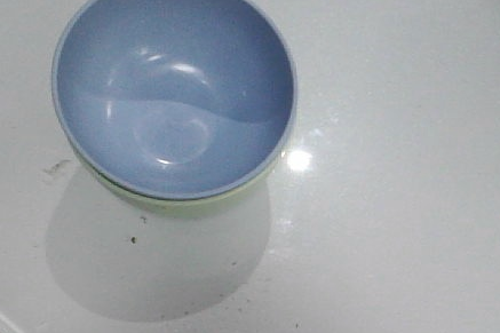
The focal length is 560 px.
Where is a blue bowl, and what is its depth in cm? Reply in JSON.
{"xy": [175, 92], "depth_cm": 36.9}
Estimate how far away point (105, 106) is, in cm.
34.9
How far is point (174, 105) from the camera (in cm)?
36.9
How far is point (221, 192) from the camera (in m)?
0.301
